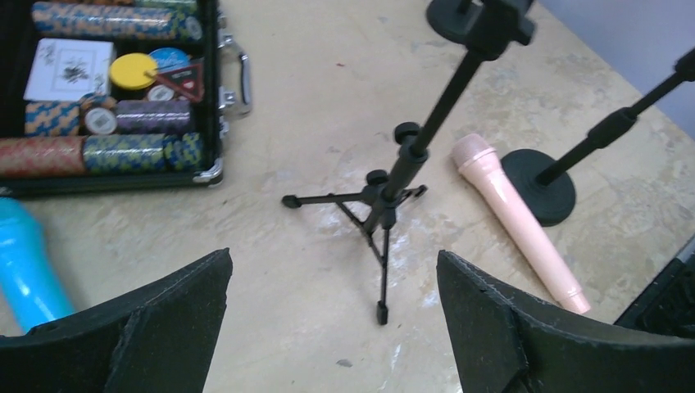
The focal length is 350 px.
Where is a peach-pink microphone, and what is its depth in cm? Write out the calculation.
Pixel: (474, 153)
Endpoints: (460, 139), (588, 309)
Size in the image = sqrt((588 - 460)^2 + (309 - 139)^2) = 213 px
True size ≈ 23.3 cm
Depth = focal length * true size / size in the image = 350 * 23.3 / 213 = 38.3 cm
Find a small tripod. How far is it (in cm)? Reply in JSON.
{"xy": [500, 26], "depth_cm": 14.1}
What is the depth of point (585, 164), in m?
0.50
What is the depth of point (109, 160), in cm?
33.0
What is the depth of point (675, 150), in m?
0.56
